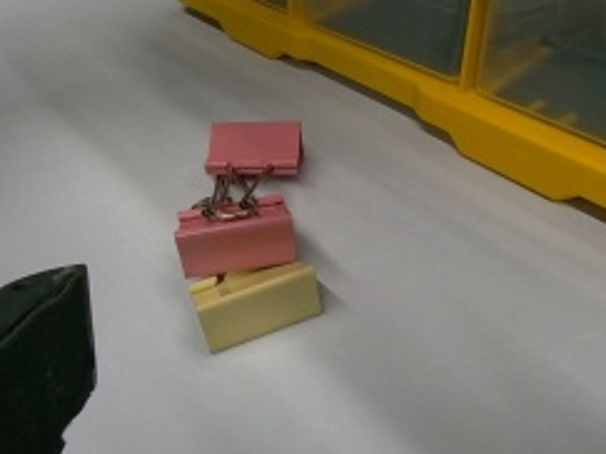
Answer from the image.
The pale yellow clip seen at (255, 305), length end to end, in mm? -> Around 42 millimeters long.
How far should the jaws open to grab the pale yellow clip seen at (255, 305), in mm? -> Probably around 22 millimeters.
